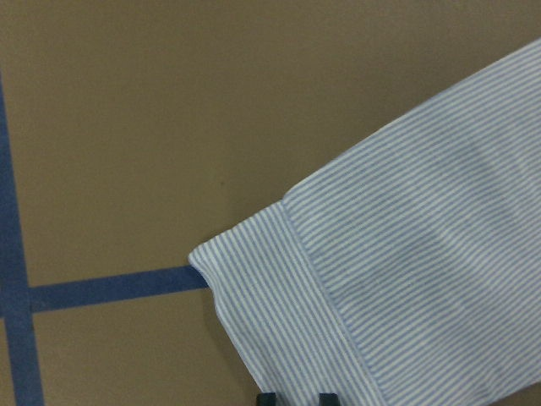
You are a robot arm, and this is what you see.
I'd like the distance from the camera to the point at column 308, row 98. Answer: 6.5 in
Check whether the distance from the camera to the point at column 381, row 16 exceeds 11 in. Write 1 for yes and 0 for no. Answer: 0
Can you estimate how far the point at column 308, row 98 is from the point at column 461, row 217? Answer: 3.3 in
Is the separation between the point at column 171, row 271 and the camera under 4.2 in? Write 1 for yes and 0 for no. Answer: 0
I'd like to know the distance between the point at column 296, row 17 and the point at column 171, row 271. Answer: 4.6 in
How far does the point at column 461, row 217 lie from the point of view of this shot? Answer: 6.8 in
